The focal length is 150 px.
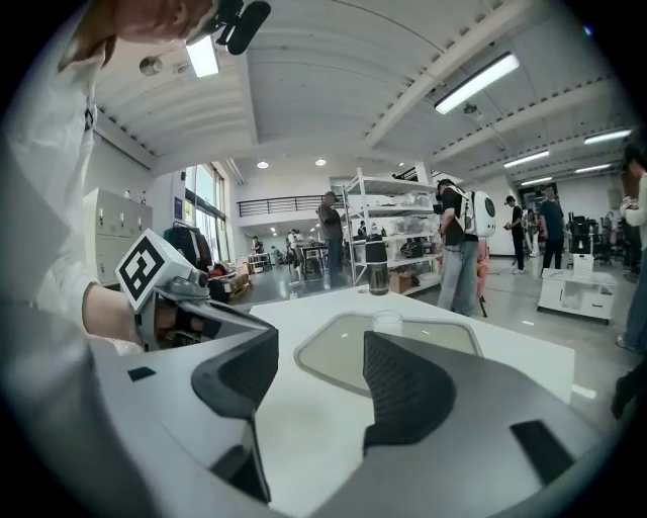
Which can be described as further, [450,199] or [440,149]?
[440,149]

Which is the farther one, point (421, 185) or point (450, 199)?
point (421, 185)

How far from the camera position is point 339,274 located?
2700 mm

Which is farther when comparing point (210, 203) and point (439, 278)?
point (210, 203)

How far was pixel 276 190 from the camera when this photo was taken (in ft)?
18.891

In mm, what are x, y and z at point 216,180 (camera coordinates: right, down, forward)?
(-4538, -3285, 5353)

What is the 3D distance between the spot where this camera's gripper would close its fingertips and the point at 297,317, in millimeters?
447

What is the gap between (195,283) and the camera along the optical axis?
16.1cm

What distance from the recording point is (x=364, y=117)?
1886 mm

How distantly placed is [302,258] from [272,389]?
10.901ft

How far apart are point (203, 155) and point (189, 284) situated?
2901 mm

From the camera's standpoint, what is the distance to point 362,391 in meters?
0.190

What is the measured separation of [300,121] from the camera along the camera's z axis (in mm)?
1894

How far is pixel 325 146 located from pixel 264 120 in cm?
106.9

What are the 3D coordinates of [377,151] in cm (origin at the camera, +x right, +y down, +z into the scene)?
(105.2, -206.4, 253.3)

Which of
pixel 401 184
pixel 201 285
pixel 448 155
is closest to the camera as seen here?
pixel 201 285

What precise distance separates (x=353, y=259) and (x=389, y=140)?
8.176 feet

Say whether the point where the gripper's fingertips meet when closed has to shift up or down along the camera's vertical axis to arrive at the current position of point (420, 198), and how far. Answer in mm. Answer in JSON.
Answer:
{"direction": "up", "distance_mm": 1052}

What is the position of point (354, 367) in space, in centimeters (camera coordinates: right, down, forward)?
(5.8, 20.5, 24.6)

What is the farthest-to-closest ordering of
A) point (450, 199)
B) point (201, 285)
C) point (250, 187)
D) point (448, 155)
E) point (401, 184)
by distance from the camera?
point (250, 187)
point (448, 155)
point (401, 184)
point (450, 199)
point (201, 285)

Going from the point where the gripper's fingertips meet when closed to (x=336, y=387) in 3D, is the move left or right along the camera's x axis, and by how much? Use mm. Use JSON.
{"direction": "right", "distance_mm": 28}

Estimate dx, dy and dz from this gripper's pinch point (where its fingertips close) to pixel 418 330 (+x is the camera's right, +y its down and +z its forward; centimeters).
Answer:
(23.8, 12.5, 21.2)

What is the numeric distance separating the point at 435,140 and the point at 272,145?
3.198 metres

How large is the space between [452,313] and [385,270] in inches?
11.57

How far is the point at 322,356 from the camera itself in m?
0.289

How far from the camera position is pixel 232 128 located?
5.603ft

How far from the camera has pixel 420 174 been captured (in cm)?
295.9
